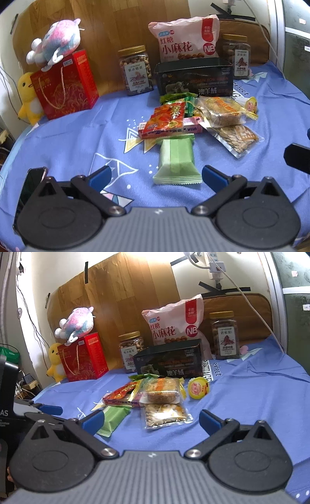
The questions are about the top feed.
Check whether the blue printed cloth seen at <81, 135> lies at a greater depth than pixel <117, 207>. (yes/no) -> Yes
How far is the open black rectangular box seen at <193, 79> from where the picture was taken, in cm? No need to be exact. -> It's roughly 34 centimetres from the lens.
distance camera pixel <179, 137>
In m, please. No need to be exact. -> The camera is 0.24 metres from pixel <179, 137>.
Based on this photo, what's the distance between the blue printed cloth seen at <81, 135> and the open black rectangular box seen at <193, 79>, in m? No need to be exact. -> Estimated: 0.31 metres.
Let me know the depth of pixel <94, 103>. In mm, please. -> About 472 millimetres.
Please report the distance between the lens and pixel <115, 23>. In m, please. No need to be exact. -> Its depth is about 0.38 metres.
